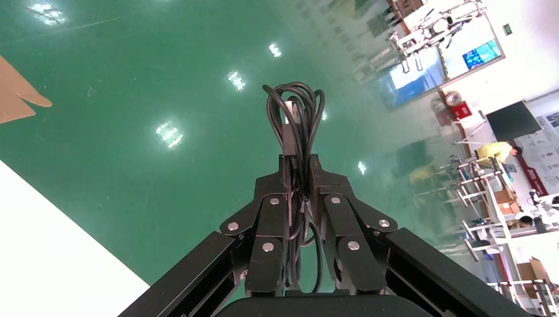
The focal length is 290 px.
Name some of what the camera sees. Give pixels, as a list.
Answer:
- coiled mouse cord [296,119]

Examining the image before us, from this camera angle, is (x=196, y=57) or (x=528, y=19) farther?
(x=528, y=19)

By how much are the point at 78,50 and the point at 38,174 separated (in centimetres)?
26.0

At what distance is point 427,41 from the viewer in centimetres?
425.3

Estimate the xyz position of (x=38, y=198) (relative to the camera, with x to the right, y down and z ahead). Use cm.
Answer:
(-35.1, 5.3, 41.2)

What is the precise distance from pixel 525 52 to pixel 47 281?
5.838 m

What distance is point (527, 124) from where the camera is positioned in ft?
13.187

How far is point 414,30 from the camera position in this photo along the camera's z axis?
422.0 cm

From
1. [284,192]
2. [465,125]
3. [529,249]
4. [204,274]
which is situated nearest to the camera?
[204,274]

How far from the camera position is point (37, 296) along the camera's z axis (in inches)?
14.87

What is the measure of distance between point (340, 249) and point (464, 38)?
5.486 meters

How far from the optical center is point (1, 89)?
0.430 metres

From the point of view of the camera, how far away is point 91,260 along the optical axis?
43.4cm

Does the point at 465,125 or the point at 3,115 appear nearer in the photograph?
the point at 3,115

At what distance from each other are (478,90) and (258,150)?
16.820ft

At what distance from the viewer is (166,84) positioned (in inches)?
26.77

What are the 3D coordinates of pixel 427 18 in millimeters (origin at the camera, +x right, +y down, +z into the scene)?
(2119, -2071, 4134)

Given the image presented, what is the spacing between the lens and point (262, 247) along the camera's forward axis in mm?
90
